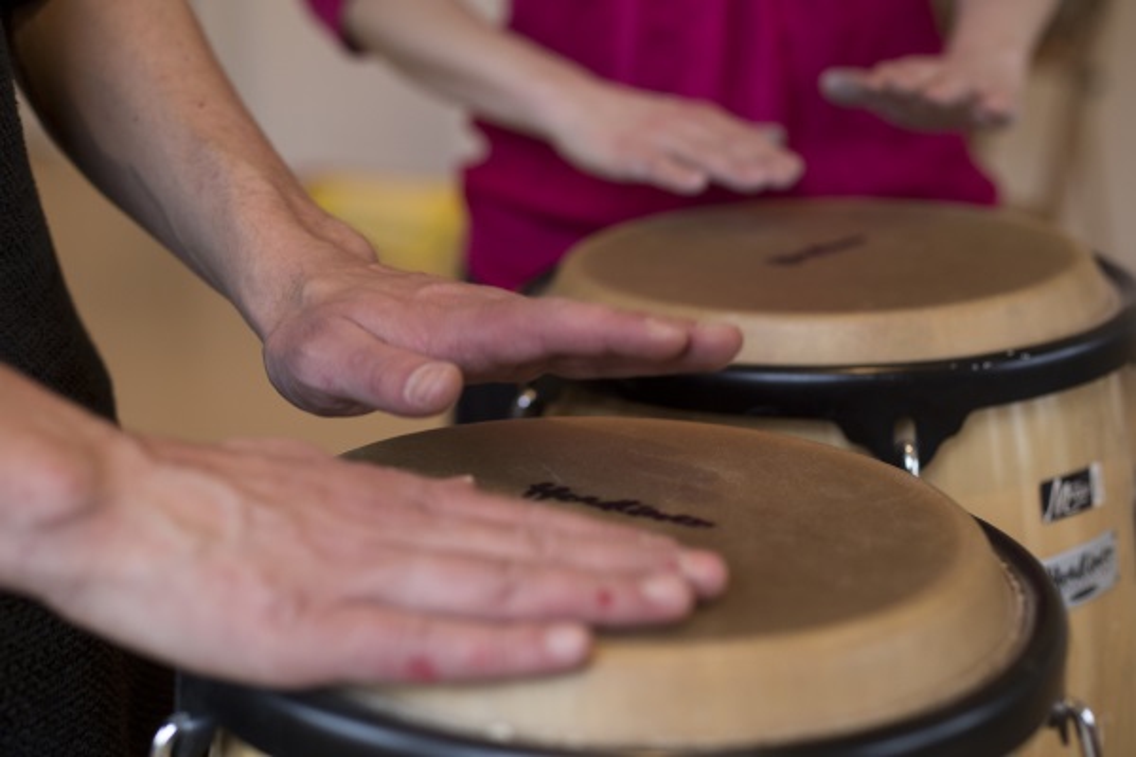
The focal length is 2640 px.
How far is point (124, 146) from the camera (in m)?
1.192
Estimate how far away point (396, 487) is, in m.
0.945
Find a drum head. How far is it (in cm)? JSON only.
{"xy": [786, 612], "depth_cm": 93.1}
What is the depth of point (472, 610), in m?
0.905
